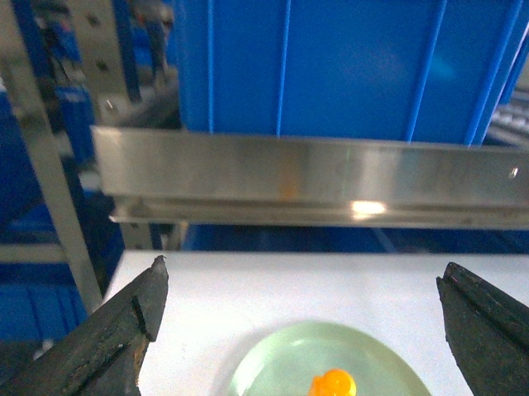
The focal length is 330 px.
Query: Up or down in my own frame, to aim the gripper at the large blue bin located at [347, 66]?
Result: up
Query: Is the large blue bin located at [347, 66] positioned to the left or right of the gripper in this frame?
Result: right
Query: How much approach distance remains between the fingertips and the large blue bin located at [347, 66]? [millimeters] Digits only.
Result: 261
